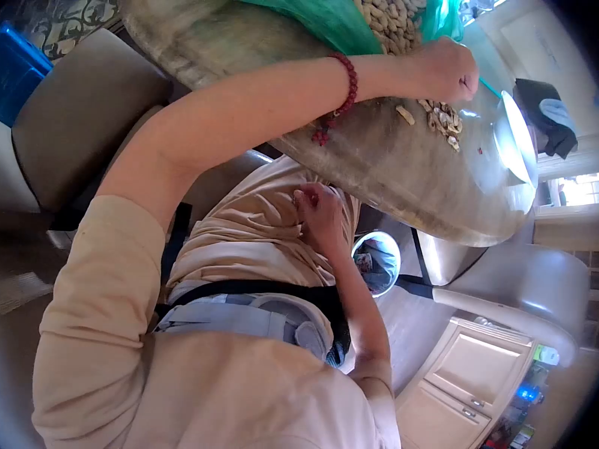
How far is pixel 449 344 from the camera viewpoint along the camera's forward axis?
1.15m

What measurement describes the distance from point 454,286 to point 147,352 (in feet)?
2.81

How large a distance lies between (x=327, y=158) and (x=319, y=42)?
150 mm

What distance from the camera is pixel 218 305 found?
26.8cm

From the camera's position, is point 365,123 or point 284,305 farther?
point 284,305

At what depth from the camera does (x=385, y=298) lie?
1117 mm

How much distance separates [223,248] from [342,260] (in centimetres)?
19.2

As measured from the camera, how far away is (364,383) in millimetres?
282

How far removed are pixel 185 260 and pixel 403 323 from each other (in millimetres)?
1257

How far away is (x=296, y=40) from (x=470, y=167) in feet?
0.97

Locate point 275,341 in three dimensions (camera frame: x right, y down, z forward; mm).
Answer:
(-20, 107, 190)

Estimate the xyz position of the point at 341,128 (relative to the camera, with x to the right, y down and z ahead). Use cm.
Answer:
(4.1, -9.0, 20.2)

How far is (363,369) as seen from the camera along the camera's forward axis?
1.068 ft

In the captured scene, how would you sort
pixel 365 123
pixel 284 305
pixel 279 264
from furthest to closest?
1. pixel 279 264
2. pixel 284 305
3. pixel 365 123

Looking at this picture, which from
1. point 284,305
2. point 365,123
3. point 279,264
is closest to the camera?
point 365,123

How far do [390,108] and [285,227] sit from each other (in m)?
0.28

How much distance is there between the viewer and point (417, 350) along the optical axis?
3.857ft

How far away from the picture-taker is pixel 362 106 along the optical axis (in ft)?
0.70

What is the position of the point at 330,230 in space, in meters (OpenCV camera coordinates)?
(0.051, 0.010, 0.376)

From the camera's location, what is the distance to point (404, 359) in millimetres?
1143

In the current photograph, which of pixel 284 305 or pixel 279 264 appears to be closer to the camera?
pixel 284 305

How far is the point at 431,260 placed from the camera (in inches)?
27.32
